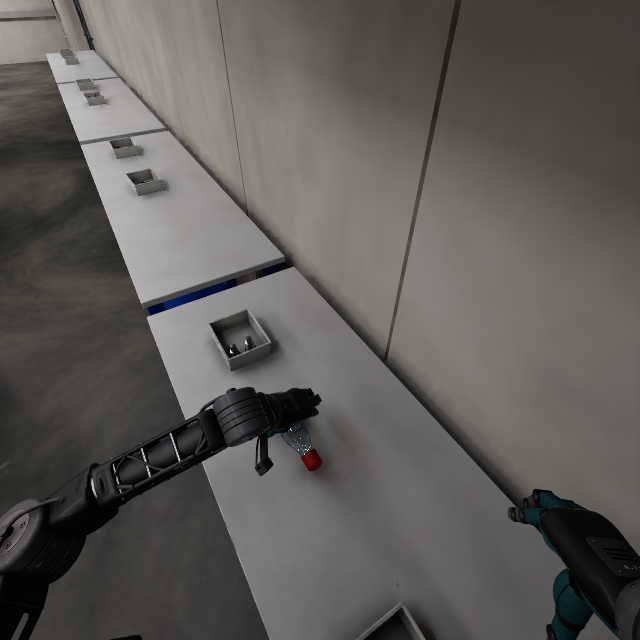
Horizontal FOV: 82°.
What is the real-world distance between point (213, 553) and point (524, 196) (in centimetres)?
182.3

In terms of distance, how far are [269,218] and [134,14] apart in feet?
5.95

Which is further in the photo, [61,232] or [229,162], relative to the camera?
[61,232]

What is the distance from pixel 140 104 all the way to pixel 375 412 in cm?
294.5

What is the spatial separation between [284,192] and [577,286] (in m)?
0.96

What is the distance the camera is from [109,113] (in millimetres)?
2537

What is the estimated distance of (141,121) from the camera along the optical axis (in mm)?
2416

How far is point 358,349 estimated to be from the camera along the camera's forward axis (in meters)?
1.01

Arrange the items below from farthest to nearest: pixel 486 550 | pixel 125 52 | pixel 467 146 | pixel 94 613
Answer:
pixel 125 52
pixel 94 613
pixel 486 550
pixel 467 146

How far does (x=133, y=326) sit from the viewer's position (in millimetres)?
2657

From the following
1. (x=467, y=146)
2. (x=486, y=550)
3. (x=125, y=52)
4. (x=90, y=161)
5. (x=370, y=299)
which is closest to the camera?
(x=467, y=146)

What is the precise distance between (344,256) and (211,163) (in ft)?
4.04

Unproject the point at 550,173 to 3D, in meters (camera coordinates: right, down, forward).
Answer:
(0.309, -0.196, 0.493)

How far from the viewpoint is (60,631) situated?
1451mm

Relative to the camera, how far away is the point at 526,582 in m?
0.63

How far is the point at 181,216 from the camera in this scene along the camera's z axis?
1526 millimetres

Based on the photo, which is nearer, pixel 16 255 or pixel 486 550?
pixel 486 550

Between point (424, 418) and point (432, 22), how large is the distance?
2.456 feet

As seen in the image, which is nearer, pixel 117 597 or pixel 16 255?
pixel 117 597

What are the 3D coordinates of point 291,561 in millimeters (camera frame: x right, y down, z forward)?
(-51, 428, 653)

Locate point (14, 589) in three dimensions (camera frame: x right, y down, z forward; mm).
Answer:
(-406, 359, 490)

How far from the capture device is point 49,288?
295.8cm

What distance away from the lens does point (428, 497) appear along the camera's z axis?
0.73m
